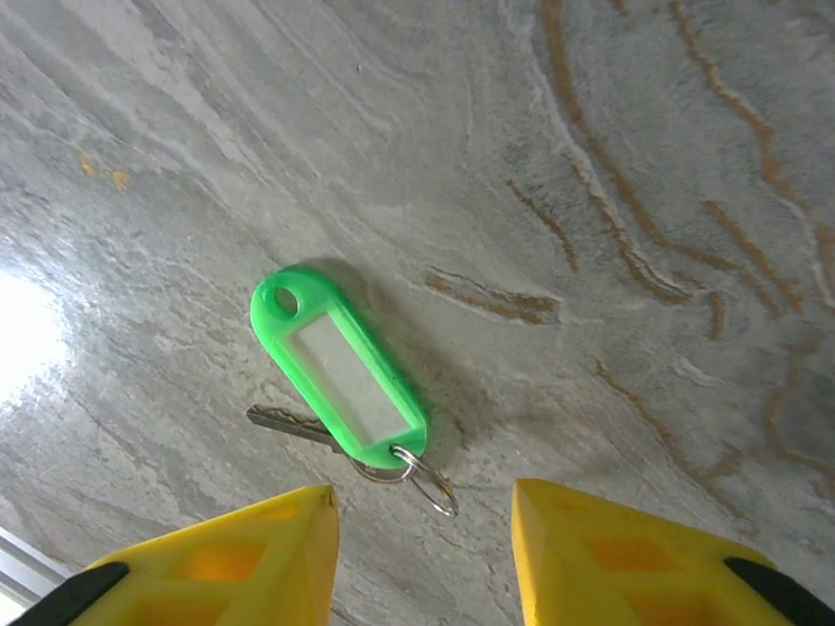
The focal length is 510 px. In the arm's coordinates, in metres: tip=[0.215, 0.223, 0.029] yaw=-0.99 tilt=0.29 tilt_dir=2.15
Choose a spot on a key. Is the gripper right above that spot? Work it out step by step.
Key: pixel (337, 368)
Going straight down, the gripper lands at: (447, 447)
Gap right in the picture ≈ -0.023 m
Gap up in the picture ≈ 0.018 m
Picture right, in the arm's axes = (cos(yaw), sin(yaw)) = (cos(-0.99), sin(-0.99)) = (0.549, -0.836)
Picture up, in the arm's axes = (-sin(yaw), cos(yaw)) = (0.836, 0.549)
Move = gap right * picture right + gap up * picture up = -0.023 * (0.549, -0.836) + 0.018 * (0.836, 0.549) = (0.002, 0.029) m
Goal = tip + move = (0.215, 0.223) + (0.002, 0.029) = (0.217, 0.252) m
Distance to move = sqrt(0.002^2 + 0.029^2) = 0.029 m
Lined up (within 0.02 m)? 0.029 >= 0.02, so no
